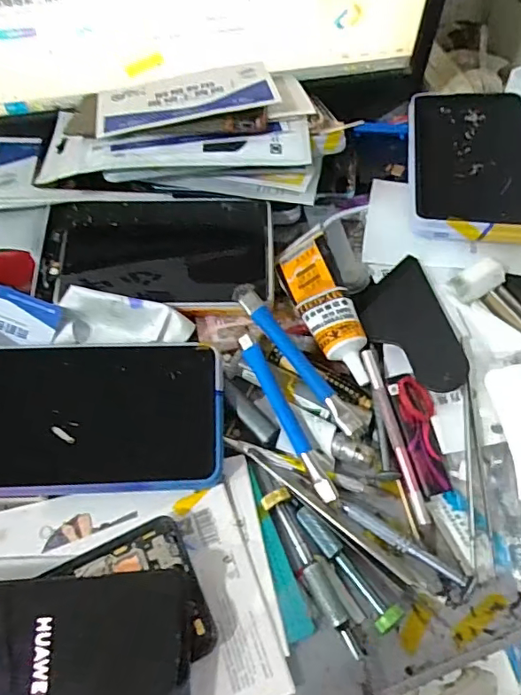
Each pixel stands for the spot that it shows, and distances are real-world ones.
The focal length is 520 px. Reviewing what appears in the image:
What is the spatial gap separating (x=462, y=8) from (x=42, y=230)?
1.875 feet

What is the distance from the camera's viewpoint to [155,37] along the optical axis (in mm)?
423

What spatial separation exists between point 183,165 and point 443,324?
0.727 feet

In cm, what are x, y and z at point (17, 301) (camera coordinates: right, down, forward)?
(-18.4, -3.4, 39.5)

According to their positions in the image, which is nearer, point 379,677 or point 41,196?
point 379,677

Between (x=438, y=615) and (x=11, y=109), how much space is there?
0.508 metres

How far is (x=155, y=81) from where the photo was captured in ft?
1.460

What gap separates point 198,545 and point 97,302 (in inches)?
7.45

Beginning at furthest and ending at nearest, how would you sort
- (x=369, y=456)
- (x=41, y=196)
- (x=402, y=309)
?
(x=41, y=196) → (x=402, y=309) → (x=369, y=456)

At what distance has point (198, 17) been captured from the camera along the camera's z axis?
41.3cm

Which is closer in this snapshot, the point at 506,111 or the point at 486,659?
the point at 486,659

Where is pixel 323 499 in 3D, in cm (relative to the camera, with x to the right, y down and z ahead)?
(4.0, 9.7, 33.4)

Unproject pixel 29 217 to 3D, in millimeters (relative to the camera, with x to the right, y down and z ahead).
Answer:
(-187, -105, 423)

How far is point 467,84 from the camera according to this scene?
0.524 metres

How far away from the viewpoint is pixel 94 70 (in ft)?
1.431

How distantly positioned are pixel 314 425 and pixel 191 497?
3.67 inches

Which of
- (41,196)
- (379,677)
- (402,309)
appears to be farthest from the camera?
(41,196)

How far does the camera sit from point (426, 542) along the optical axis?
0.324 metres

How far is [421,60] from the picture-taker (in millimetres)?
474

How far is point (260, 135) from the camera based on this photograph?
39.9 centimetres

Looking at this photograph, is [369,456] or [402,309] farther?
[402,309]

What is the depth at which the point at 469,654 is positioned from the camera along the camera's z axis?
290mm

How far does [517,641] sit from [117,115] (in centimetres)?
45.0
